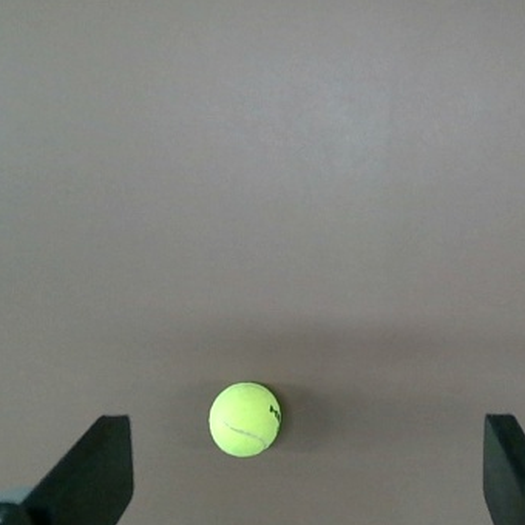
* **fingertips → the yellow-green tennis ball:** 39 centimetres
